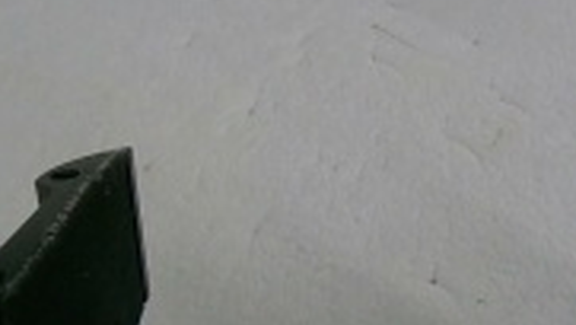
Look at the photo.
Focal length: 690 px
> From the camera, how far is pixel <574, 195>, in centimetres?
14.8 cm
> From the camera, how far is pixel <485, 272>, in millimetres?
136 mm
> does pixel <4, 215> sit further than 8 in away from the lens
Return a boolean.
false
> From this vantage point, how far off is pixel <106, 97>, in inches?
6.5 in
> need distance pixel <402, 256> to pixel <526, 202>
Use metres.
0.032 m
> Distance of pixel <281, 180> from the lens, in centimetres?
15.0 cm
